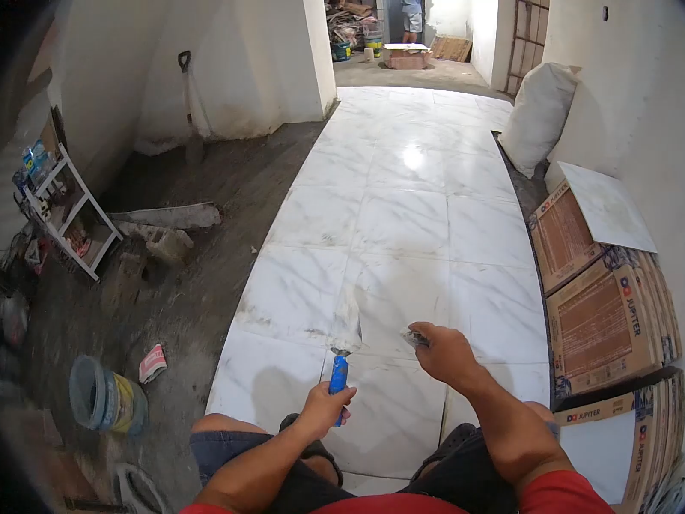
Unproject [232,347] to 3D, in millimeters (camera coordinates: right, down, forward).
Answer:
(-415, 336, 891)

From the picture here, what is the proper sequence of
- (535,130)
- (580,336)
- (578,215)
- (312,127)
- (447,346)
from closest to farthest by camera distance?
(447,346), (580,336), (578,215), (535,130), (312,127)

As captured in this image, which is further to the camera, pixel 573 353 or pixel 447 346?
pixel 573 353

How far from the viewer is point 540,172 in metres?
1.248

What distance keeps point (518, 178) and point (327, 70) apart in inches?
60.69

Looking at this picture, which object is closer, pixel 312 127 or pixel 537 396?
pixel 537 396

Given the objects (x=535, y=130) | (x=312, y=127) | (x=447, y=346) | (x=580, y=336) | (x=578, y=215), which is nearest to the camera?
(x=447, y=346)

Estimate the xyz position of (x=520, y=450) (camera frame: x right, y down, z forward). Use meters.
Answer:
(0.233, 0.265, 0.222)

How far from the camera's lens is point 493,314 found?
2.691ft

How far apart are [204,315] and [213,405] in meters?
0.401

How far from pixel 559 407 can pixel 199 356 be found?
136.0cm

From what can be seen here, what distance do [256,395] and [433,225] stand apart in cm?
95.9

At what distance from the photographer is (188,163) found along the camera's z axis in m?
1.754

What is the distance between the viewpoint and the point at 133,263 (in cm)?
109.5

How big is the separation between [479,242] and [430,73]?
8.043 feet

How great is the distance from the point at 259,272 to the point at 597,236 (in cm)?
123.9

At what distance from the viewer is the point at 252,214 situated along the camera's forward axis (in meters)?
1.286

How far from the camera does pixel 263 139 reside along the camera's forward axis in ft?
5.753

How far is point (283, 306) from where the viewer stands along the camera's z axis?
95.6cm

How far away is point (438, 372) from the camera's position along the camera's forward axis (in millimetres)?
361

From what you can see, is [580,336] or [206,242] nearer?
[580,336]

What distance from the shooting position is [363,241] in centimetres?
109.0

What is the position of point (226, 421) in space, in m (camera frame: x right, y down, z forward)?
(-0.216, 0.293, 0.376)
